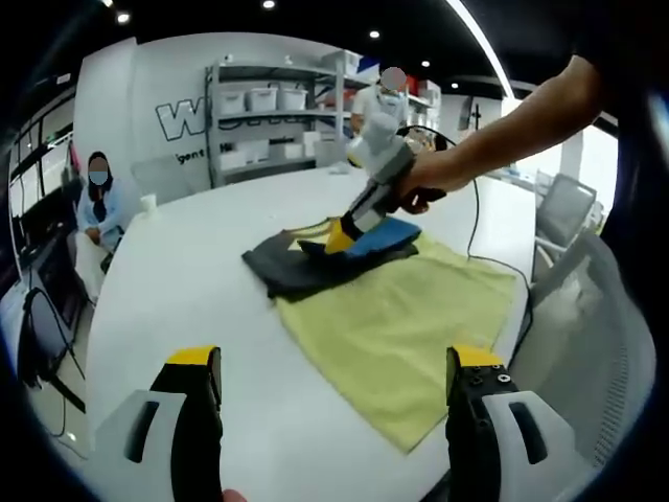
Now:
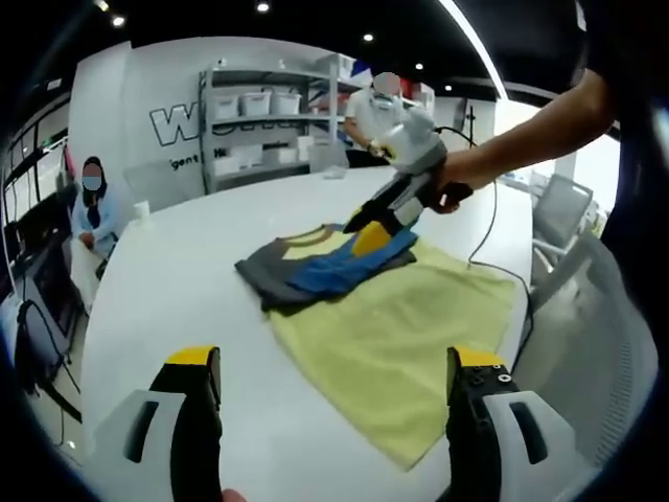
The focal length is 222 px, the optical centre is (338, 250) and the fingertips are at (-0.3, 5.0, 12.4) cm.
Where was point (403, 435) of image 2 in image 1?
[404, 418]
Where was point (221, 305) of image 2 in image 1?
[227, 295]
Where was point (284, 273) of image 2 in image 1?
[290, 263]
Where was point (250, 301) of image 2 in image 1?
[256, 290]
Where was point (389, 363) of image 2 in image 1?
[390, 349]
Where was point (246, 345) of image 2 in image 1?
[252, 333]
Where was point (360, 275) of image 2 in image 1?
[363, 265]
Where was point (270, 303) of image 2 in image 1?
[276, 290]
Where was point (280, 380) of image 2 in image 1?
[285, 365]
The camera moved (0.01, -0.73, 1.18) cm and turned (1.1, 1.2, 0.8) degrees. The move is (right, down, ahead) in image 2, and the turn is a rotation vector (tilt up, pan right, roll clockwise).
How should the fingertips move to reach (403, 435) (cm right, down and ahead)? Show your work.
Same point in image 1: (404, 418)
Lens distortion: too large to triangulate
Depth ≈ 13.8 cm
Right of the camera ≈ 5.7 cm
Down from the camera ≈ 16.2 cm
From the fingertips = (right, down, depth) - fingertips = (5.7, 16.2, 13.8) - (-0.3, 5.0, 12.4) = (6.0, 11.2, 1.4) cm
Would closing now pinch that exact spot? no
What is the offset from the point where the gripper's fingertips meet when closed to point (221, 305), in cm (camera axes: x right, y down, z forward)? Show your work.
Same point in image 1: (227, 295)
Lens distortion: too large to triangulate
Depth ≈ 28.4 cm
Right of the camera ≈ -17.1 cm
Down from the camera ≈ 8.0 cm
From the fingertips = (right, down, depth) - fingertips = (-17.1, 8.0, 28.4) - (-0.3, 5.0, 12.4) = (-16.8, 3.0, 16.0) cm
Would closing now pinch that exact spot? no
